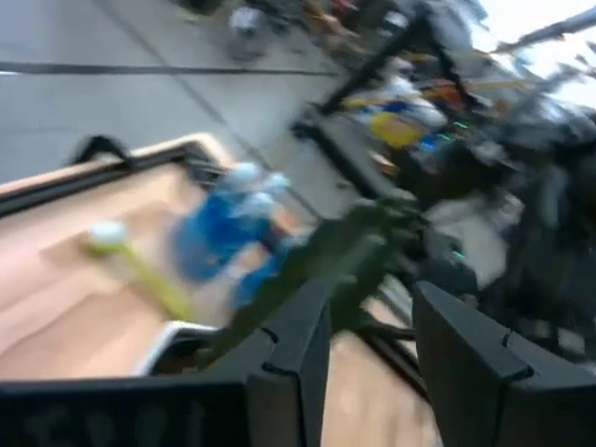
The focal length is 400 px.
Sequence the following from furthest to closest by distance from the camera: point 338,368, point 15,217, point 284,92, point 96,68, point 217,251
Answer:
point 284,92
point 96,68
point 338,368
point 217,251
point 15,217

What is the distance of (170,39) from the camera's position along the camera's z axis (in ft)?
10.727

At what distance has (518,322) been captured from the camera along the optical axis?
27.4cm

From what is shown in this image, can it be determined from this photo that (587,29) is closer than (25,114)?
No

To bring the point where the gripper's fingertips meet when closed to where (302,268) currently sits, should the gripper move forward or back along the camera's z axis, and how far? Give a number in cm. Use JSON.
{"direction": "forward", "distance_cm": 14.2}

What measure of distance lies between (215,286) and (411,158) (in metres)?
0.797

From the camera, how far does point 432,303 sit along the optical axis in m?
0.087

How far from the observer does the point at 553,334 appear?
0.264 metres

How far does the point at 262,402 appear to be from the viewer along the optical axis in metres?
0.042

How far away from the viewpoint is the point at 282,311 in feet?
0.276

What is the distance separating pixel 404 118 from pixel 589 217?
115.8cm

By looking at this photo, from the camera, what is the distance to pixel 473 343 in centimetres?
6.8

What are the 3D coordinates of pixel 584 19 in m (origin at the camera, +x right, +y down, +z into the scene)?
(2.082, -1.492, 2.709)

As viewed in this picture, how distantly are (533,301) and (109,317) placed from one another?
1.450 ft

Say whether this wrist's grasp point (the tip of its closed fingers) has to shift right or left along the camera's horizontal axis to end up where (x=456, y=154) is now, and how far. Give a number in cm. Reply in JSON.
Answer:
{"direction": "right", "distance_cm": 21.6}

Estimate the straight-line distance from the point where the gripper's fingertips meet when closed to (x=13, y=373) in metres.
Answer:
0.409

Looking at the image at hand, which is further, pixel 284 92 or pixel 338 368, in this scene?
pixel 284 92

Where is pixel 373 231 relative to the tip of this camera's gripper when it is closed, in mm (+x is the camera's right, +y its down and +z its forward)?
(22, -15, 121)

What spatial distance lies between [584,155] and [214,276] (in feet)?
1.661

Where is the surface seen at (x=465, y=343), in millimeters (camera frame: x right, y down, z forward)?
(30, 22, 69)

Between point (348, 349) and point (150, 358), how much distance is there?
48.3cm

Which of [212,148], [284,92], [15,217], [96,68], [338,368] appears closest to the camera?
[15,217]

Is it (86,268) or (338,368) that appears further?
(338,368)

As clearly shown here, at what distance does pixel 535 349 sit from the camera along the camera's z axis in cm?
6.4

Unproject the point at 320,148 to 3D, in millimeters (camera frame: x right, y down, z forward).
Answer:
(67, -208, 1116)

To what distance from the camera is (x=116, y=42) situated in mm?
2688

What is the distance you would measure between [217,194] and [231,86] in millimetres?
3094
